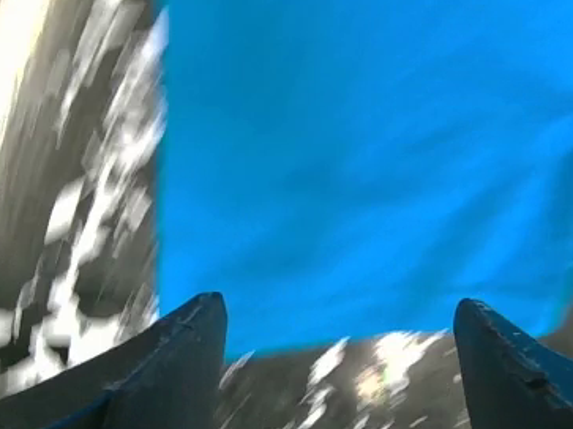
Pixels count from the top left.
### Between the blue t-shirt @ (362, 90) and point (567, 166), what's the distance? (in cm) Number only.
9.2

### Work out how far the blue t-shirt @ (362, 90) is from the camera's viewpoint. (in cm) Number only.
21.7

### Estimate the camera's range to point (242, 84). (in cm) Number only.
21.0

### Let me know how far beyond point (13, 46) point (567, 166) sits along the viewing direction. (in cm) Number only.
4.3

